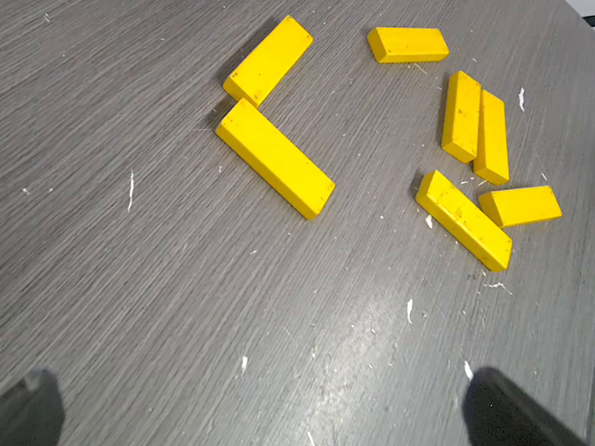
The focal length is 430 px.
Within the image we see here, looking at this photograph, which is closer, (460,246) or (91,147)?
(91,147)

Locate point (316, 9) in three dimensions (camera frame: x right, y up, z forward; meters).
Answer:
(0.017, 0.185, 0.373)

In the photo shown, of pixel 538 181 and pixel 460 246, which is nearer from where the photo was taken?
pixel 460 246

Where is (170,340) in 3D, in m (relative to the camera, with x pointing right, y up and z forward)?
(-0.071, -0.059, 0.240)

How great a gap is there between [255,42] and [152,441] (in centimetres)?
26.2

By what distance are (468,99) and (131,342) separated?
14.31 inches

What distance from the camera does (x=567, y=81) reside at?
0.560 metres

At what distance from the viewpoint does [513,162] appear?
1.473 feet

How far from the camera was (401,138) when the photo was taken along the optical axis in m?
0.377

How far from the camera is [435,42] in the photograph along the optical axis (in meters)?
0.424

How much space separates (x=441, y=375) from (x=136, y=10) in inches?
12.80

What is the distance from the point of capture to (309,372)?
10.94 inches

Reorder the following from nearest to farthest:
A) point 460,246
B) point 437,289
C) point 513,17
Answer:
point 437,289 < point 460,246 < point 513,17

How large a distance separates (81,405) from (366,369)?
0.172 meters

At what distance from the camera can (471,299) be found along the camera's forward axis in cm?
36.3

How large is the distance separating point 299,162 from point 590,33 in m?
0.600

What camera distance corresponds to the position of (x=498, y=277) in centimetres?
38.6

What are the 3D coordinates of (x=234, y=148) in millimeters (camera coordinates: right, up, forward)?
(-44, 49, 286)

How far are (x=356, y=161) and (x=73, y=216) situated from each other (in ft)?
0.693

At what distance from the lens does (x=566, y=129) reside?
518 millimetres

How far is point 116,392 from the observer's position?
8.71 inches

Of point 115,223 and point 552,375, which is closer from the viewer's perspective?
point 115,223

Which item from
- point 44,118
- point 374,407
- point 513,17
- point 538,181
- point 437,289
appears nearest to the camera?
point 44,118
